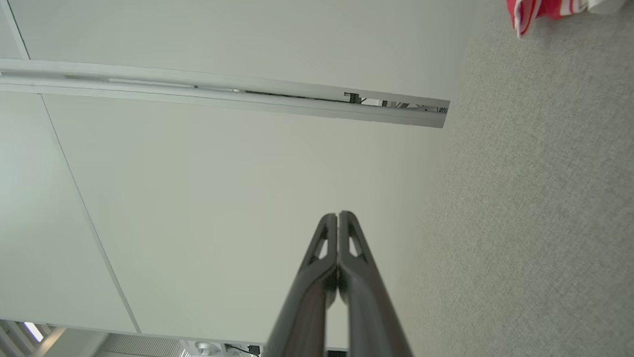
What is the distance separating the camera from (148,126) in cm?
74.0

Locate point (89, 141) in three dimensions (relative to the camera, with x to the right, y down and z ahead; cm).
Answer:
(-59.1, -9.5, 76.5)

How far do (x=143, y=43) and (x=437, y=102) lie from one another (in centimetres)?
67.7

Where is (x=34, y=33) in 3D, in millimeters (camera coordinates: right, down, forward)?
(-640, -327, 663)

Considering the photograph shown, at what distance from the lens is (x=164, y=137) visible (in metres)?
0.75

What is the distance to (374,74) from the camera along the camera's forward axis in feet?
2.15

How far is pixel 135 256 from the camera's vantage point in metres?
0.95

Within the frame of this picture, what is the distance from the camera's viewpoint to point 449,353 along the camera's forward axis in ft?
0.91

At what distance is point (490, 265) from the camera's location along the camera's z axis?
228 millimetres

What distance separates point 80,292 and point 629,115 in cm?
145.9

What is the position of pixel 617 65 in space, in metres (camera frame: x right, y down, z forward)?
(0.161, -0.061, 0.139)

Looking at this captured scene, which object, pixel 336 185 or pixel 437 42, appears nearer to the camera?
pixel 437 42

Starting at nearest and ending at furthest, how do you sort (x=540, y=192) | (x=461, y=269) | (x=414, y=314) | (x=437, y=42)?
(x=540, y=192)
(x=461, y=269)
(x=414, y=314)
(x=437, y=42)

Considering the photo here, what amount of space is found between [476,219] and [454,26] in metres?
0.51

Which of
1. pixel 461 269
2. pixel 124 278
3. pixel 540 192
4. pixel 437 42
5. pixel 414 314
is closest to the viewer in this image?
pixel 540 192

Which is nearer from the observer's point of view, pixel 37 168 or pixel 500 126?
pixel 500 126

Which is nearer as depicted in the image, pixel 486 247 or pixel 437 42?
pixel 486 247

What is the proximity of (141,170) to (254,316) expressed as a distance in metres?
0.66

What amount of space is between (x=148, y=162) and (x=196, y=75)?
11.04 inches

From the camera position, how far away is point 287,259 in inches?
36.60

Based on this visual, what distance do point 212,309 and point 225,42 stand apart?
910 millimetres

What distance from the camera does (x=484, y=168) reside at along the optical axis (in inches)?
10.08

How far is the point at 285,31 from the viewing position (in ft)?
2.08
